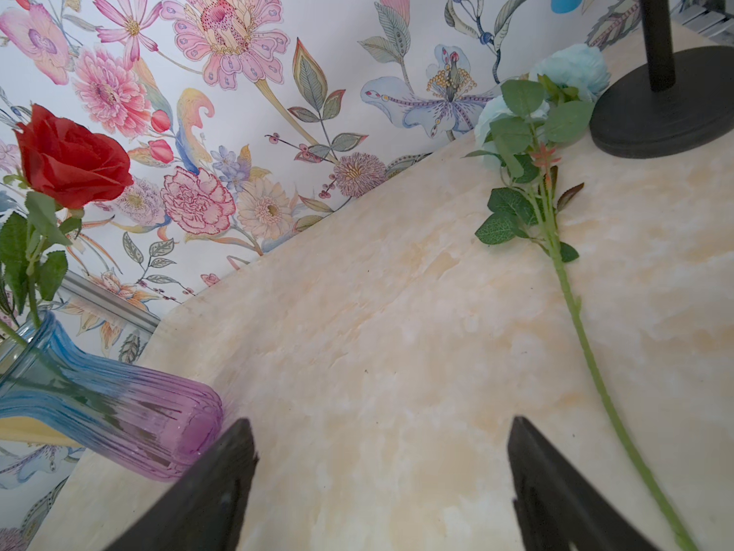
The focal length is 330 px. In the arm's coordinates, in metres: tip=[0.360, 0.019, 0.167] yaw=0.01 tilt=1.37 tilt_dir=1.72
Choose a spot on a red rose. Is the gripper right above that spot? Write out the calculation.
Red rose: pixel (75, 163)
Going straight down, the gripper lands at: (550, 547)
Error right in the image ≈ -0.240 m
Error up in the image ≈ 0.228 m
Image right, in the arm's axes = (cos(yaw), sin(yaw)) = (cos(0.01), sin(0.01)) = (1.000, 0.010)
Image up, in the arm's axes = (-sin(yaw), cos(yaw)) = (-0.010, 1.000)
Move = error right * image right + error up * image up = -0.240 * (1.000, 0.010) + 0.228 * (-0.010, 1.000) = (-0.242, 0.226) m
New position = tip + move = (0.360, 0.019) + (-0.242, 0.226) = (0.118, 0.245) m
Length of the move = sqrt((-0.242)^2 + 0.226^2) = 0.331 m
Lined up (within 0.02 m)? 0.331 >= 0.02, so no
